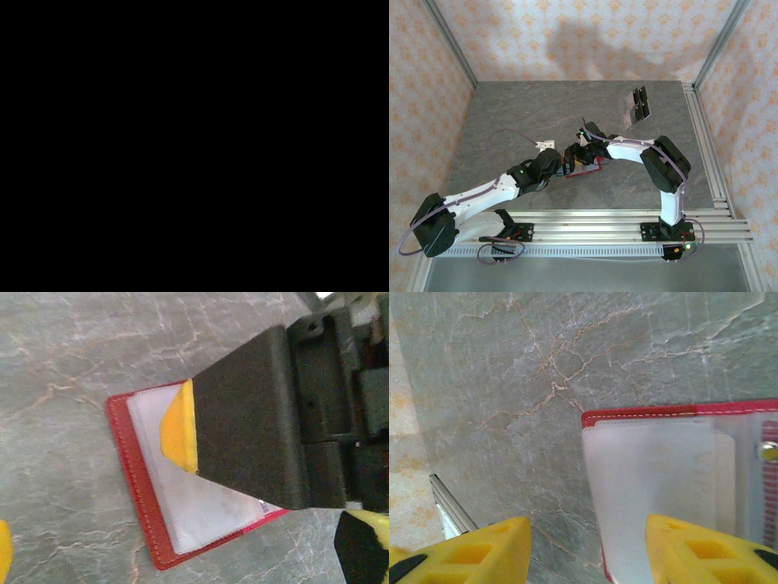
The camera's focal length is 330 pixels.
How far to go forward till I'm level with the wallet at pixel [200, 508]?
80 millimeters
Tell me the sideways distance I'd have to cover to line up with the wallet at pixel [200, 508].
right: 16 millimeters
